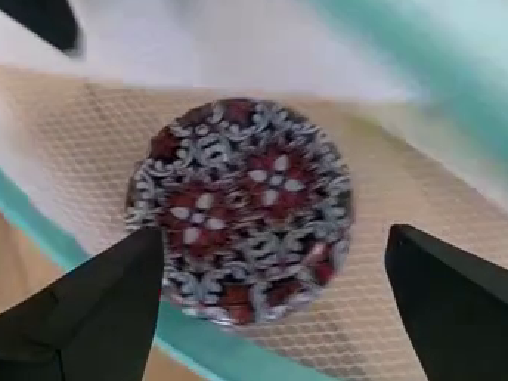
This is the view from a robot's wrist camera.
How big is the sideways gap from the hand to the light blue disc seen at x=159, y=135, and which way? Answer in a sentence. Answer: I'd need a view that shows the light blue disc, and this one doesn't.
Determine the lateral and vertical displacement of the end effector required to align it with the round red-patterned disc seen at x=239, y=208 in the gripper's frame. Answer in a sentence. Answer: Move the gripper 1.1cm left and 0.2cm up.
